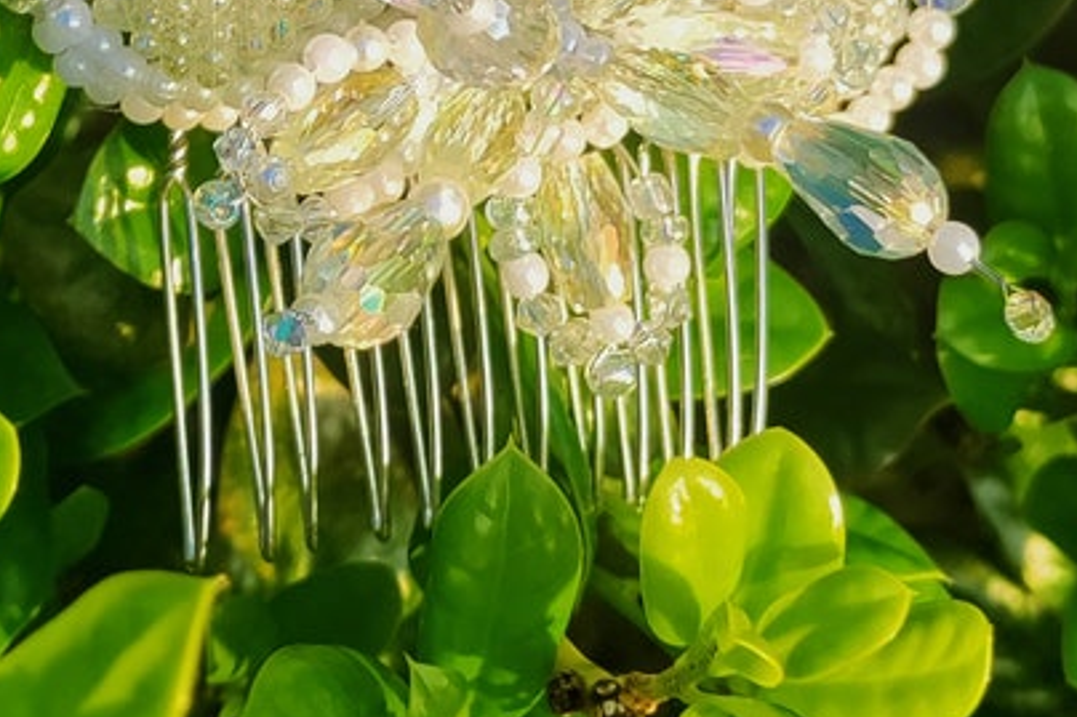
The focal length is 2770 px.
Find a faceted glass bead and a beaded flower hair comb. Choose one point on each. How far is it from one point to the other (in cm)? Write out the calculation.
Faceted glass bead: pixel (865, 185), depth ~ 21.9 cm
Beaded flower hair comb: pixel (497, 38), depth ~ 21.4 cm
Gap in the image plane ~ 3.1 cm
Depth gap = 21.9 - 21.4 = 0.5 cm
Distance = sqrt(gap in the image plane**2 + depth gap**2) = sqrt(3.1**2 + 0.5**2) = 3.1 cm
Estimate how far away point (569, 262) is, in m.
0.228
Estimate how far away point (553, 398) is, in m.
0.253
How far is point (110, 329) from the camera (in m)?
0.254
